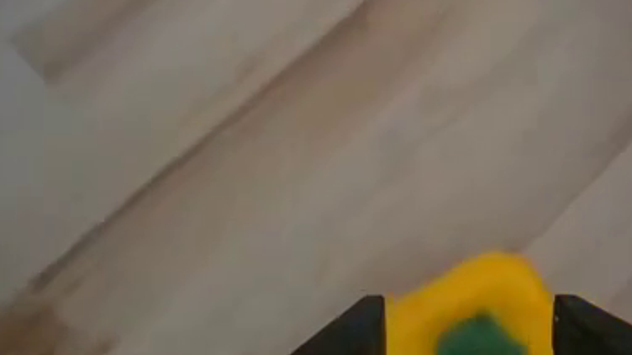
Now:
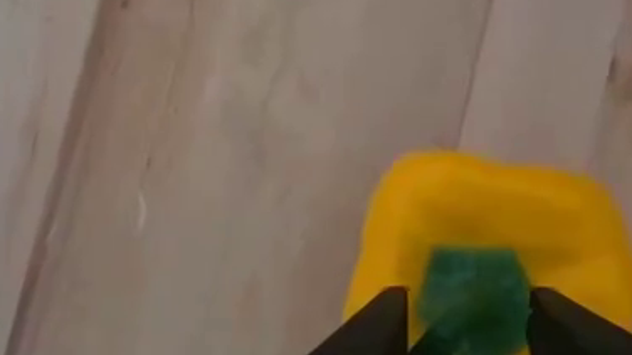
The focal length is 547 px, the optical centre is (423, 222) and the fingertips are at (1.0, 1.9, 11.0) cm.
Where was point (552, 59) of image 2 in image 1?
[613, 235]
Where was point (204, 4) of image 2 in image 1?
[415, 58]
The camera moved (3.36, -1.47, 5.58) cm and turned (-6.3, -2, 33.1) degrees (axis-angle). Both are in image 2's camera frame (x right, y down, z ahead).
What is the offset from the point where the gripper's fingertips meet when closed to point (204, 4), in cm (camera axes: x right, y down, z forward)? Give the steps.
Match in image 1: (415, 58)
Lens distortion: small
Without the rotation = (415, 58) rotated by (6.3, 2, -33.1) degrees = (324, 21)
Parallax in x = 324 - 204 = 120 px
Pixels from centre = 324 - 423 = -99 px
Depth = (focal length * move right - pixels from centre * move ahead) / parallax = (547 * 3.36 - (-99) * 5.58) / 120 = (1837.92 - (-552.42)) / 120 = 2390.34 / 120 = 19.9 cm
Right of the camera = (x - centre x) * depth / focal length = (204 - 423) * 19.9 / 547 = -8.0 cm
Down from the camera = (y - centre y) * depth / focal length = (4 - 222) * 19.9 / 547 = -7.9 cm
Offset = (right, down, depth) - fingertips = (-8.0, -7.9, 19.9) - (1.0, 1.9, 11.0) = (-9.0, -9.8, 8.9) cm
Between the fingers? no
